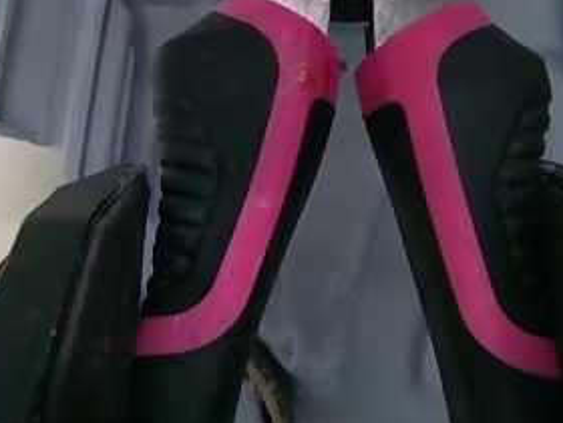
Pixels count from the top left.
Operator: what depth is point (352,355) at
Reply in plain English.
Robot: Along the camera's viewing axis, point (352,355) is 6.3 in out.
Operator: Which would the camera see as farther away: point (332,389) or point (262,57)? Reply in plain English.
Robot: Of point (332,389) and point (262,57), the camera is farther from point (332,389).
Operator: what depth is point (179,160) at
Reply in plain English.
Robot: Point (179,160) lies at roughly 3.6 in from the camera.
Operator: Let me check the distance from point (270,139) to point (5,71). Reply in plain English.
Robot: The vector from point (270,139) to point (5,71) has a length of 3.0 in.
Operator: What is the depth value of point (5,71)? Reply in plain English.
Robot: The image puts point (5,71) at a depth of 5.7 in.
Operator: What's the length of the vector from point (352,355) to point (226,87)? Reply in plain English.
Robot: The direct distance between point (352,355) and point (226,87) works out to 3.3 in.
Operator: how far away is point (270,139) from the camera in this shot
Reply in plain English.
Robot: The depth at point (270,139) is 3.6 in.
Operator: depth from camera for point (226,87)
Reply in plain English.
Robot: The distance from the camera to point (226,87) is 3.6 in.
